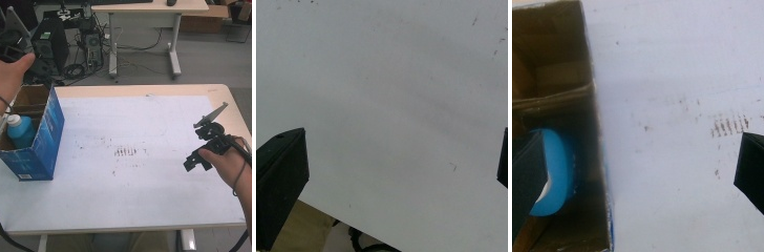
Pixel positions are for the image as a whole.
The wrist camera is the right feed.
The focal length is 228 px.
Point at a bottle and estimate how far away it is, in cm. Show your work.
Pixel: (555, 173)
Edges: (549, 215), (560, 137)
Size in the image = √((560 − 549)² + (215 − 137)²) = 79 px
Real size ≈ 7.4 cm
Depth = focal length × real size ÷ size in the image = 228 × 7.4 ÷ 79 = 21.4 cm
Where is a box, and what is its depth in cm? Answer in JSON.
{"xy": [536, 79], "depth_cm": 36.9}
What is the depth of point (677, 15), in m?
0.407
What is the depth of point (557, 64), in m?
0.374
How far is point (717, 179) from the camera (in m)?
0.391
